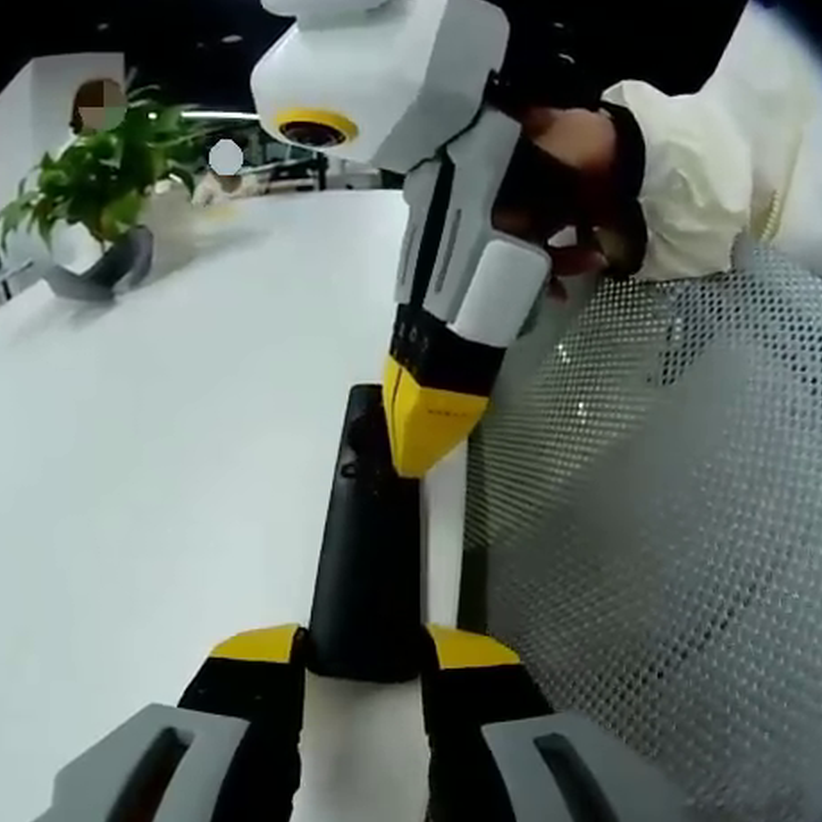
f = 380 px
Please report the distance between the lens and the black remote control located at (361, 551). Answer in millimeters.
136 millimeters
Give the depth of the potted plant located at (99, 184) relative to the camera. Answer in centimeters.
34.4 centimeters
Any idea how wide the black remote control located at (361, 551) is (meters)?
0.038 meters
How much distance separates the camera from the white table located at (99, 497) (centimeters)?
16.7 centimeters
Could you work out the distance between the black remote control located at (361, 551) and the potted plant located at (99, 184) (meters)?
0.592 meters
